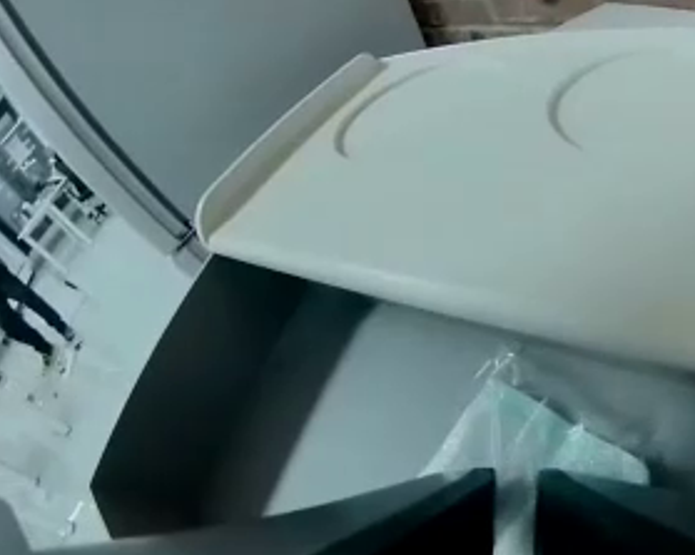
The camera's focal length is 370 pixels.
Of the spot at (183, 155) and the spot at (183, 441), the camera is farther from the spot at (183, 155).
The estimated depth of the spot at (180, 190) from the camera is 56.1 centimetres.
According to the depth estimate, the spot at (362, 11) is 54.2 centimetres from the camera.
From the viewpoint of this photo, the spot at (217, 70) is 51.1 centimetres away.
